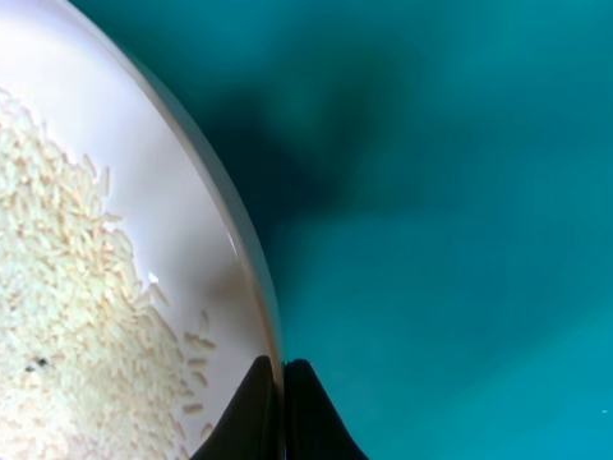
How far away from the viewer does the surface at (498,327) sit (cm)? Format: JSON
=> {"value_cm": 13.7}
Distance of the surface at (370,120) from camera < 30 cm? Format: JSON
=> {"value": true}
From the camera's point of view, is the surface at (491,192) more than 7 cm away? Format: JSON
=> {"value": true}
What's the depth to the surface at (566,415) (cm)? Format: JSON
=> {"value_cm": 14.3}
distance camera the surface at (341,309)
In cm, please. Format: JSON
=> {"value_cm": 14.3}
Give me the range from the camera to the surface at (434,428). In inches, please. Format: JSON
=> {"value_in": 6.0}
